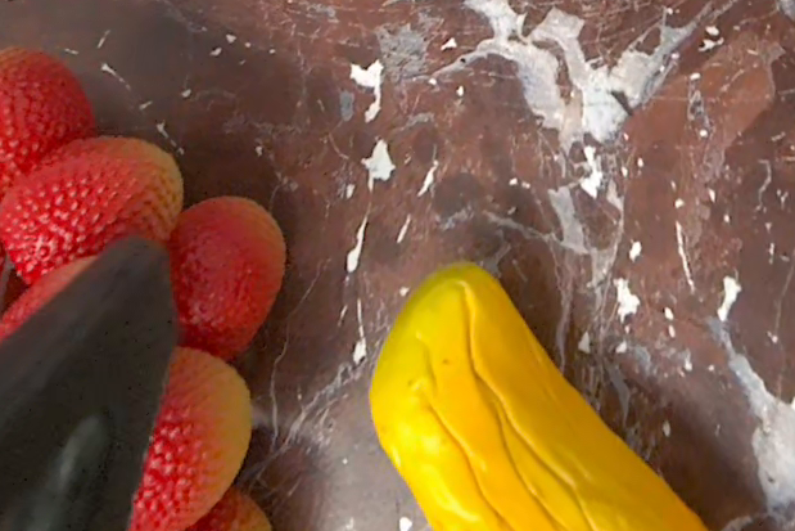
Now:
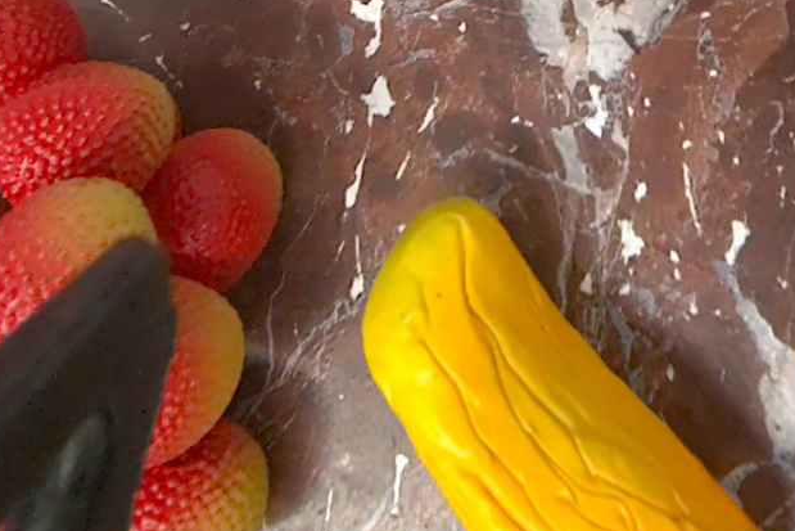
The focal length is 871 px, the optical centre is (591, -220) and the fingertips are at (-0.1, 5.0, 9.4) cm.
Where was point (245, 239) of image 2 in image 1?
[251, 307]
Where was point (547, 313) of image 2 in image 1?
[548, 373]
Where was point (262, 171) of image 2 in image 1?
[266, 238]
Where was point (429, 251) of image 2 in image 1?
[435, 317]
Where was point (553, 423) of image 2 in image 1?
[557, 484]
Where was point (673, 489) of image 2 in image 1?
out of view
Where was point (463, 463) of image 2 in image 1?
[470, 526]
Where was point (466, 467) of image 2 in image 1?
[474, 530]
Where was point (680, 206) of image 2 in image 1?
[673, 264]
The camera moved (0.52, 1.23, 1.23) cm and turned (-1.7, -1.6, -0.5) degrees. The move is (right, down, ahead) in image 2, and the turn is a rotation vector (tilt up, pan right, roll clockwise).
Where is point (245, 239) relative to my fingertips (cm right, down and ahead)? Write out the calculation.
In image 1: (251, 307)
Lens distortion: small
With the camera's turn undone = (251, 307) rotated by (1.7, 1.6, 0.5) degrees = (280, 264)
Disparity in x = 280 - 245 = 35 px
Pixels from centre = 280 - 591 = -311 px
Depth = (focal length × move right - pixels from centre × move ahead) / disparity = (871 × 0.52 - (-311) × 1.23) / 35 = (452.92 - (-382.53)) / 35 = 835.45 / 35 = 23.9 cm
Right of the camera ≈ -9.5 cm
Down from the camera ≈ 11.8 cm
From the fingertips = (right, down, depth) - fingertips = (-9.5, 11.8, 23.9) - (-0.1, 5.0, 9.4) = (-9.4, 6.8, 14.5) cm
If I closed now, would that point be between the fingertips? no
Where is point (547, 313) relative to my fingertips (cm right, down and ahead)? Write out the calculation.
In image 1: (548, 373)
Lens distortion: small, but non-square pixels can throw off triangulation
Estimated depth ≈ 21.4 cm
Right of the camera ≈ -1.1 cm
Down from the camera ≈ 12.2 cm
From the fingertips = (right, down, depth) - fingertips = (-1.1, 12.2, 21.4) - (-0.1, 5.0, 9.4) = (-1.0, 7.2, 12.0) cm
If I closed now, would that point be between the fingertips? no
